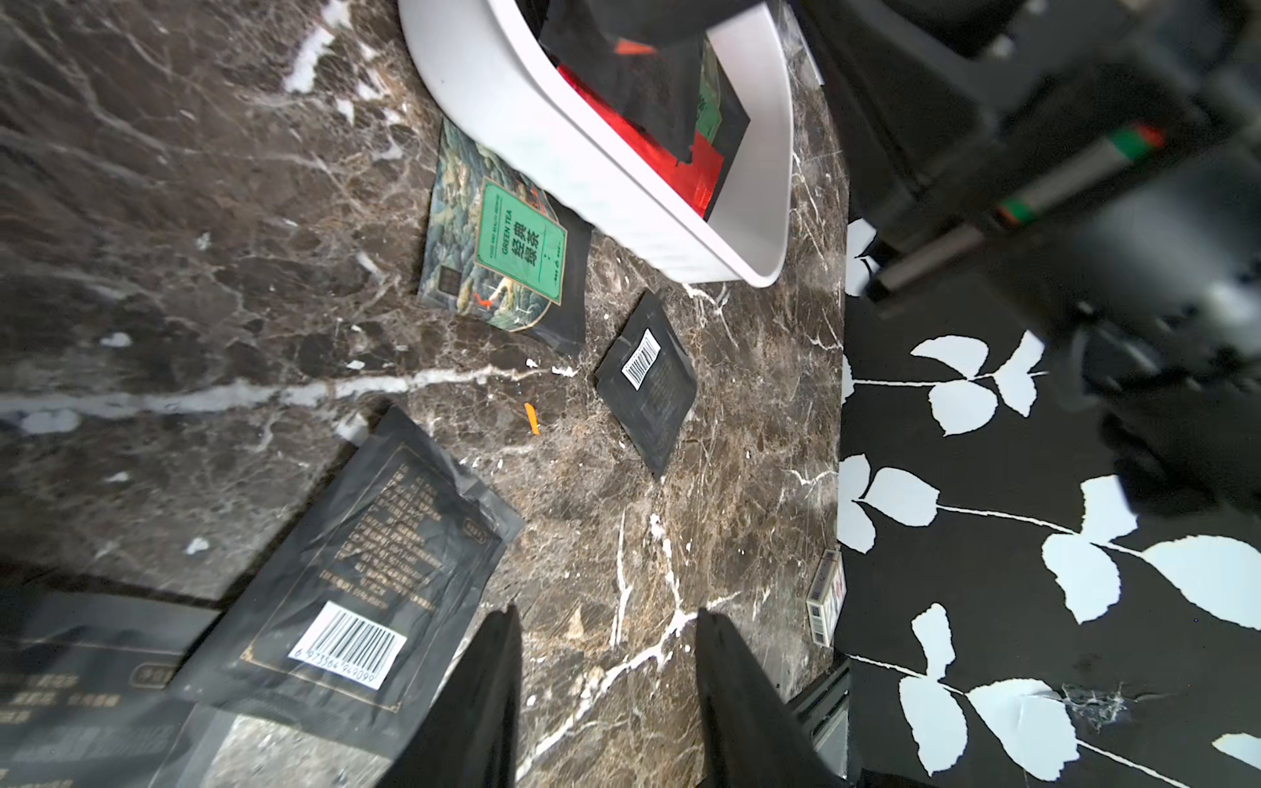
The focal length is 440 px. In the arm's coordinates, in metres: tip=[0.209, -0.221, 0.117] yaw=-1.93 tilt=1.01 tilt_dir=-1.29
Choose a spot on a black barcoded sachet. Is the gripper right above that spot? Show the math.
Black barcoded sachet: pixel (354, 580)
Going straight down, the gripper lands at: (397, 546)
Gap right in the image ~ -0.014 m
Gap up in the image ~ -0.007 m
Image right, in the arm's axes = (cos(yaw), sin(yaw)) = (cos(-1.93), sin(-1.93)) = (-0.352, -0.936)
Image up, in the arm's axes = (-sin(yaw), cos(yaw)) = (0.936, -0.352)
Move = gap right * image right + gap up * image up = -0.014 * (-0.352, -0.936) + (-0.007) * (0.936, -0.352) = (-0.002, 0.016) m
Target = tip + move = (0.209, -0.221) + (-0.002, 0.016) = (0.207, -0.205) m
Length of the move = sqrt((-0.002)**2 + 0.016**2) = 0.016 m
Lined up (within 0.02 m)? 0.016 < 0.02, so yes
